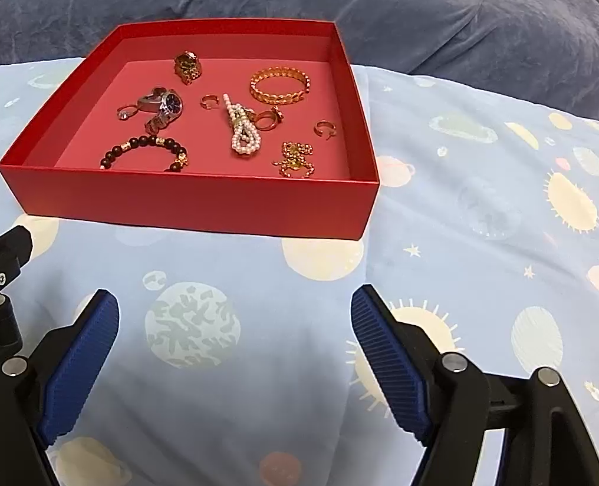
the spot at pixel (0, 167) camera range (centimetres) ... 17.2
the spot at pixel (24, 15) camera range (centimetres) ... 65.4
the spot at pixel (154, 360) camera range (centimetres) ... 17.2
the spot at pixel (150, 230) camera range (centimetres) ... 21.9
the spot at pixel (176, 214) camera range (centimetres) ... 20.8
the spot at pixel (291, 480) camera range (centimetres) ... 14.5
